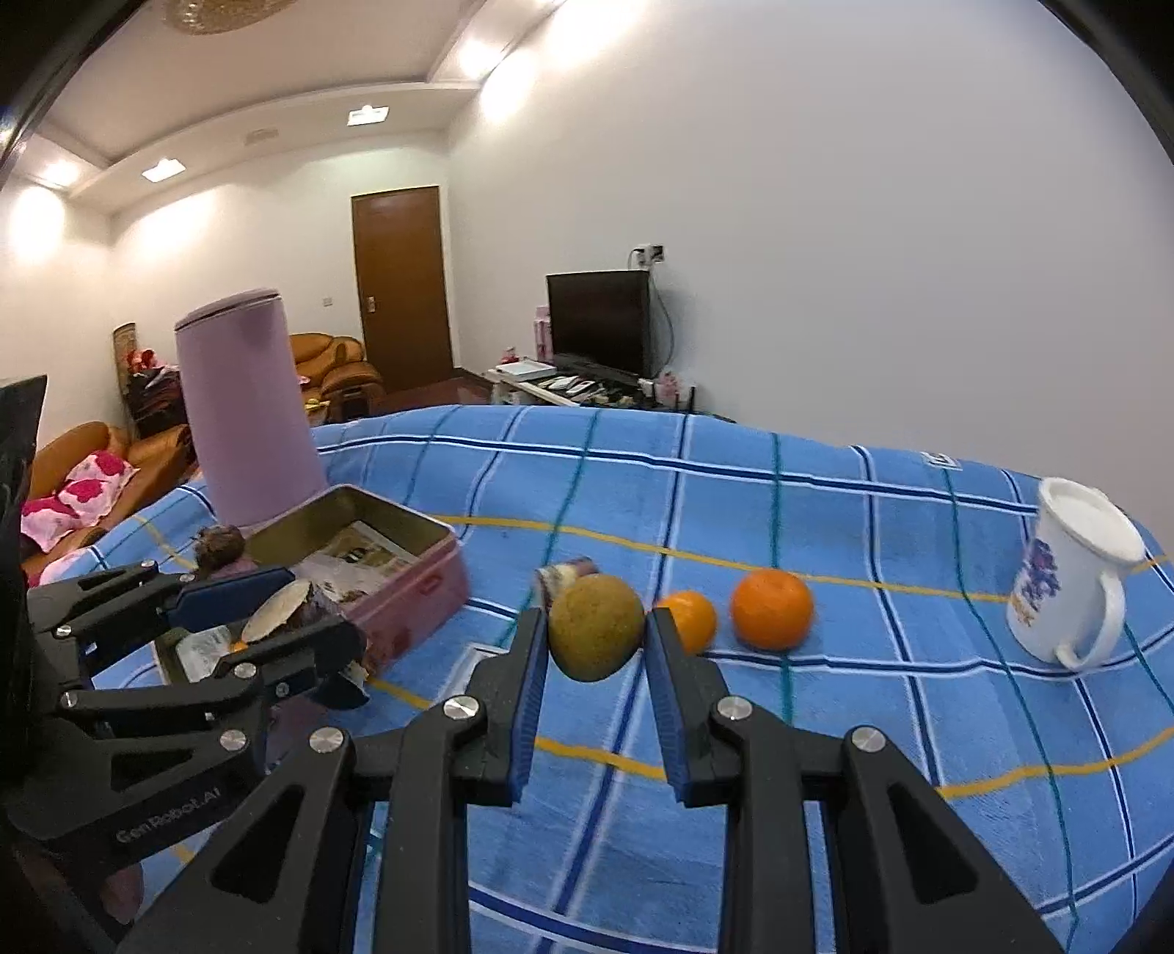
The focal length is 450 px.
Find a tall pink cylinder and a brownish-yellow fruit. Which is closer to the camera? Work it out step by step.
Tall pink cylinder: pixel (242, 392), depth ≈ 30.4 cm
Brownish-yellow fruit: pixel (596, 617), depth ≈ 11.0 cm
Compare the depths: 11.0 < 30.4
Answer: brownish-yellow fruit
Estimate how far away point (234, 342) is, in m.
0.282
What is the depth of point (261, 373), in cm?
31.4
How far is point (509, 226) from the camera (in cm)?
259.7
